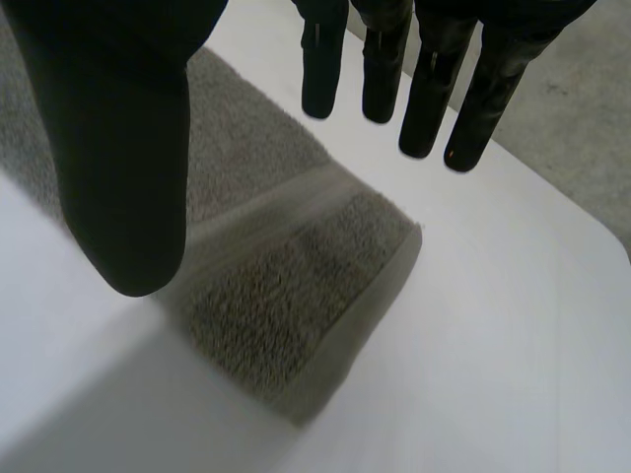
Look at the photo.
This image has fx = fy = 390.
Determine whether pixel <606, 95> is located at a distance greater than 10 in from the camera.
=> yes
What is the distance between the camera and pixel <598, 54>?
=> 20.6 in
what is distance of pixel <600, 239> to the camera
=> 21.8 in
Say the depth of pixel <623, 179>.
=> 22.4 in
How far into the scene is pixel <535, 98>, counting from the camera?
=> 22.8 in
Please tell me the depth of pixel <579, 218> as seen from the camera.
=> 22.4 in
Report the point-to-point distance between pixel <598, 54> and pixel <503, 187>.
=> 9.1 in
